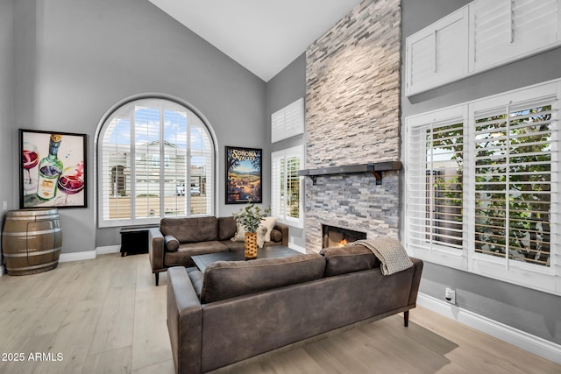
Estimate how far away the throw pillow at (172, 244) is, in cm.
355.5
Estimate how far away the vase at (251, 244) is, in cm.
312.7
